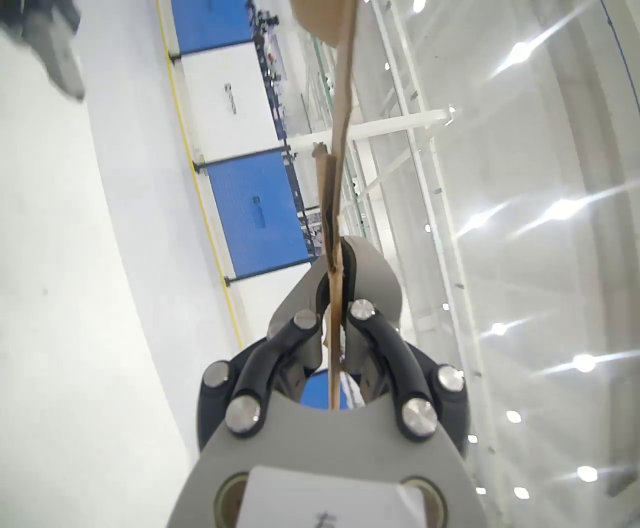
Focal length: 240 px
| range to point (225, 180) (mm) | 2989 |
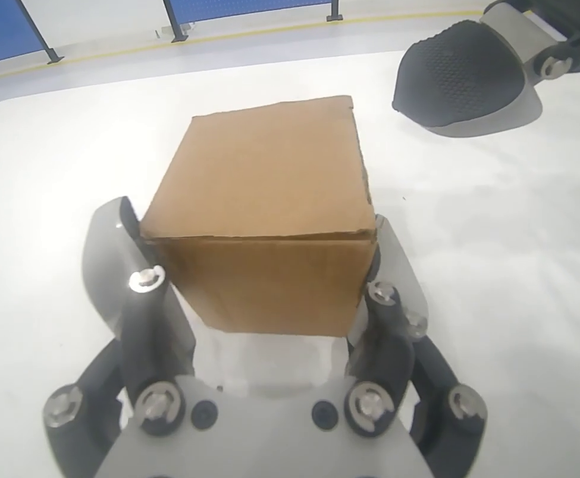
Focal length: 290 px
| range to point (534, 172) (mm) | 206 |
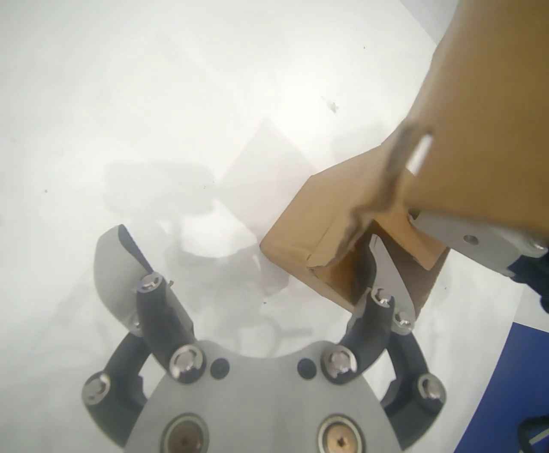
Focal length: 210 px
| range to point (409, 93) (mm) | 216 |
